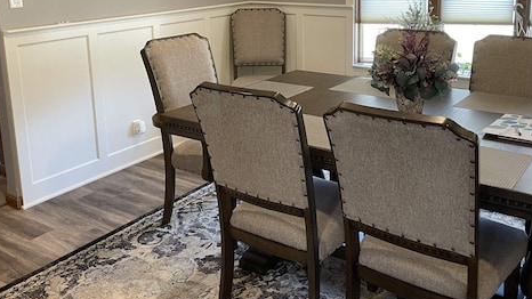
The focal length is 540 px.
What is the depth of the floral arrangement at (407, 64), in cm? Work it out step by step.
Opposite edges: (370, 68), (456, 68)
Real size ≈ 36.1 cm
Size in the image = 456 - 370 = 86 px
Distance = focal length · real size / size in the image = 540 · 36.1 / 86 = 226.7 cm
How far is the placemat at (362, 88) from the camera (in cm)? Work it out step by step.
Opposite edges: (331, 88), (394, 95)
Real size ≈ 34.5 cm
Size in the image = √((394 - 331)² + (95 - 88)²) = 63 px
Distance = focal length · real size / size in the image = 540 · 34.5 / 63 = 295.7 cm
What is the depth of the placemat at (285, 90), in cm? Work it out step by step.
Opposite edges: (251, 84), (304, 91)
Real size ≈ 29.3 cm
Size in the image = √((304 - 251)² + (91 - 84)²) = 53 px
Distance = focal length · real size / size in the image = 540 · 29.3 / 53 = 298.5 cm
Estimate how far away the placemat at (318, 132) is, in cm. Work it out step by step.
Opposite edges: (312, 115), (320, 149)
Real size ≈ 14.2 cm
Size in the image = √((320 - 312)² + (149 - 115)²) = 35 px
Distance = focal length · real size / size in the image = 540 · 14.2 / 35 = 219.1 cm
